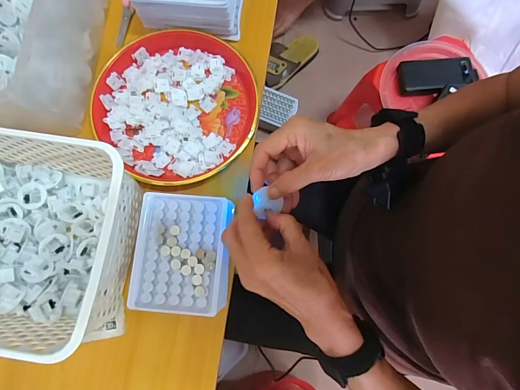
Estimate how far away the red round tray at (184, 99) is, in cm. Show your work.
Edge pixels: (90, 108), (259, 107)
Real size ≈ 23.3 cm
Apparent size = sqrt((259 - 90)^2 + (108 - 107)^2) = 169 px
Focal length ≈ 320 px
Depth = focal length * real size / apparent size = 320 * 23.3 / 169 = 44.1 cm
